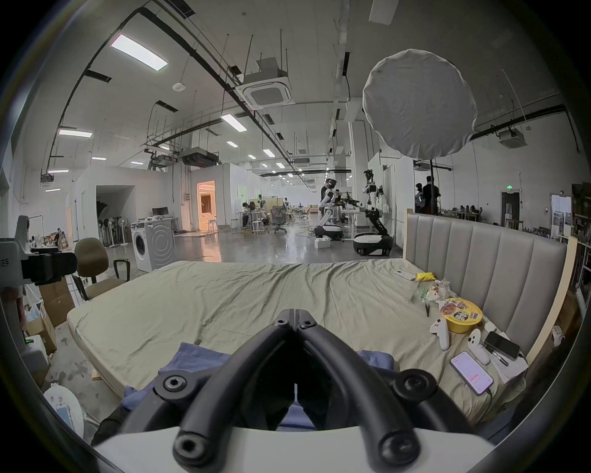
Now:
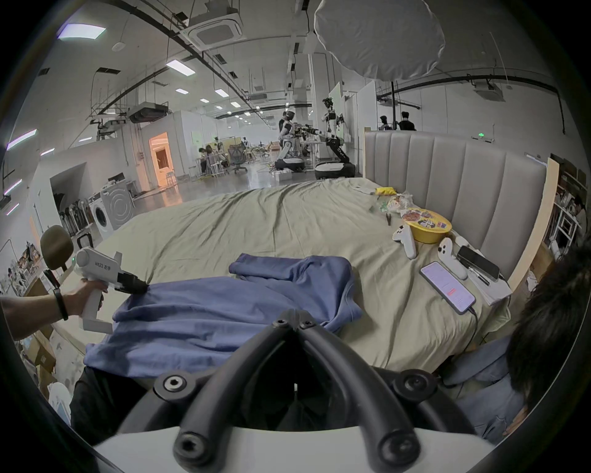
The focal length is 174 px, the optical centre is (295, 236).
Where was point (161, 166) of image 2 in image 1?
[204, 211]
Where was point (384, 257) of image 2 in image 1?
[422, 350]
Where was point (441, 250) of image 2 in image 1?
[471, 340]
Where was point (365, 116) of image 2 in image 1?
[402, 185]
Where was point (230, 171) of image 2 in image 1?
[270, 230]
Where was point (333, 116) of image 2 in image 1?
[374, 189]
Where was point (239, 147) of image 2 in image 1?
[282, 208]
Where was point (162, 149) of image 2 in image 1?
[207, 194]
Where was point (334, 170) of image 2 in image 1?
[372, 242]
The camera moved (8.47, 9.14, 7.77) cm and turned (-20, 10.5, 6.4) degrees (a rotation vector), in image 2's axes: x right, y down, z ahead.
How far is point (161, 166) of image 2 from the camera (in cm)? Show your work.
Match in image 1: (204, 211)
Lens distortion: too large to triangulate
Depth ~ 563.5 cm
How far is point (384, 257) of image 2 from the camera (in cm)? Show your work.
Match in image 1: (422, 350)
Lens distortion: too large to triangulate
Depth ~ 43.1 cm
